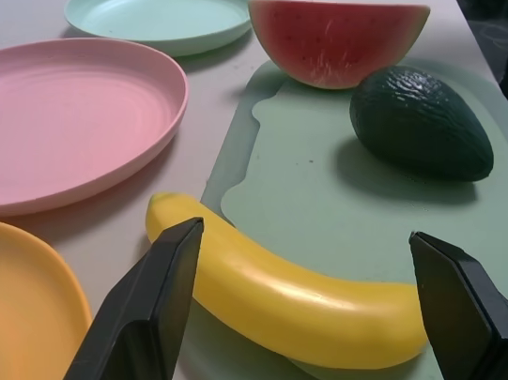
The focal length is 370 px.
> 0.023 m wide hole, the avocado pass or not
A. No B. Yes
A
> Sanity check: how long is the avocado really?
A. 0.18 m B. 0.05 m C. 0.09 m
C
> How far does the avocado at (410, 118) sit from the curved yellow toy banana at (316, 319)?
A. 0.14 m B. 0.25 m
A
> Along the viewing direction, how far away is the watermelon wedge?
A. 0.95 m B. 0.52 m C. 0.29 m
C
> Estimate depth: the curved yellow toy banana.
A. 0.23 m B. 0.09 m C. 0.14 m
C
